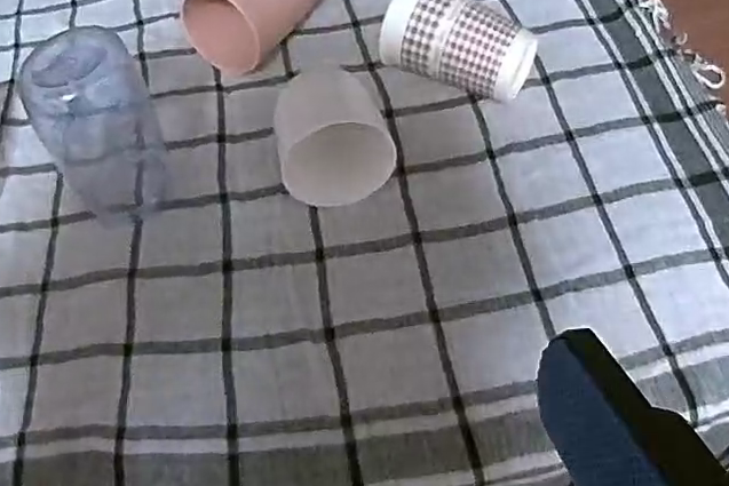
Q: If someone blew on the pink cup at column 252, row 1 from the side facing away from the middle of the photo, which way would it drift in the image, right or left?
A: Right.
Q: In standard image coordinates, is the x value of the pink cup at column 252, row 1 greater than half the image width?
A: No.
Q: Which side should I shove the black-and-white plaid cloth at column 239, row 383 from, left or right, so it slides out of the frame across the closer side edge?
A: Right.
